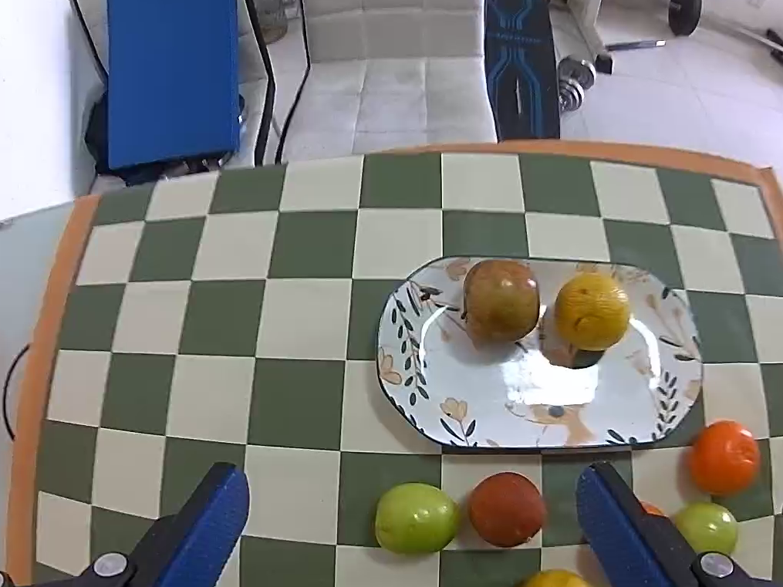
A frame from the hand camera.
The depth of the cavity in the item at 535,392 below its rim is 0.019 m.
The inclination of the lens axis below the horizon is 65 deg.
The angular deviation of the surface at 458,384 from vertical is 87 deg.
